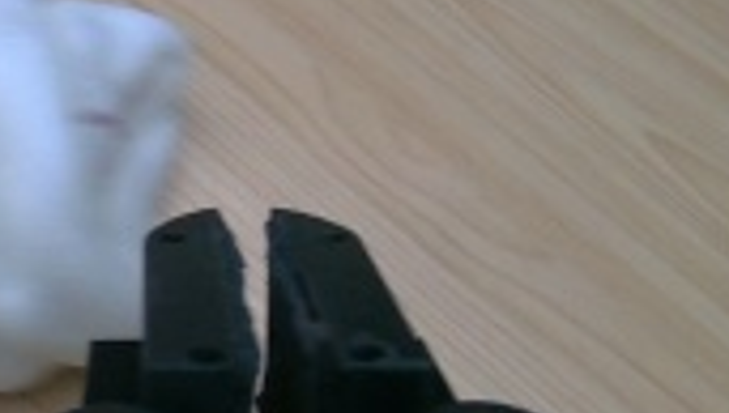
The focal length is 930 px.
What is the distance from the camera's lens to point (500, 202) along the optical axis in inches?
9.62

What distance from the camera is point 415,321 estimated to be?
21.4 cm

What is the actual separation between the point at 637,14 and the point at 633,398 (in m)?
0.139

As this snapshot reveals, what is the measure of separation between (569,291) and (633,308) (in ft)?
0.051

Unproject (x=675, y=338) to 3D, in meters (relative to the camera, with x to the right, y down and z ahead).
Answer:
(0.070, 0.031, 0.234)

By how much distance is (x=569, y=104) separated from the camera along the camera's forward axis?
10.87 inches

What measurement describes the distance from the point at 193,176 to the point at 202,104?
0.024m

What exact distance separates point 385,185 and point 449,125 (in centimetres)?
3.1

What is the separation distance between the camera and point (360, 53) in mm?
264

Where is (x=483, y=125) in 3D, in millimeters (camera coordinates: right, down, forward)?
(30, -22, 260)

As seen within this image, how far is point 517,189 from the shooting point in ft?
0.817

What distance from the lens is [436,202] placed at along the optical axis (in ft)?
0.781

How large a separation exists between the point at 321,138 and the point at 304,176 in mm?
14

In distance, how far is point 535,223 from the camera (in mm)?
244

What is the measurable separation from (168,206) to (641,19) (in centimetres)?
17.2

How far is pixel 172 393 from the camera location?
0.239 feet

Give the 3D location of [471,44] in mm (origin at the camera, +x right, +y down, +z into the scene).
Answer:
(29, -47, 280)

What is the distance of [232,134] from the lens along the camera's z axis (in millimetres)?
232
